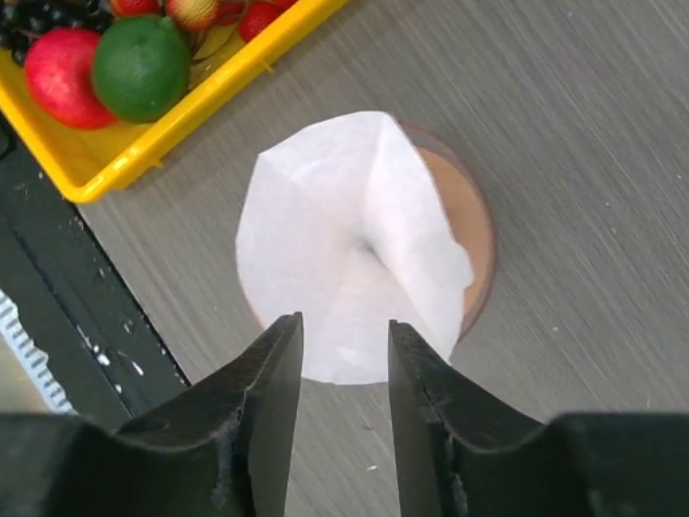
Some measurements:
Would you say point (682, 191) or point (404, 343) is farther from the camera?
point (682, 191)
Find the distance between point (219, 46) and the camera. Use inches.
approx. 17.2 inches
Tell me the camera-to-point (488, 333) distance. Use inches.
approx. 17.0 inches
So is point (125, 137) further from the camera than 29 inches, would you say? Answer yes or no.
no
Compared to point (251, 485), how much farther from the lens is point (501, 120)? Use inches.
approx. 13.8 inches
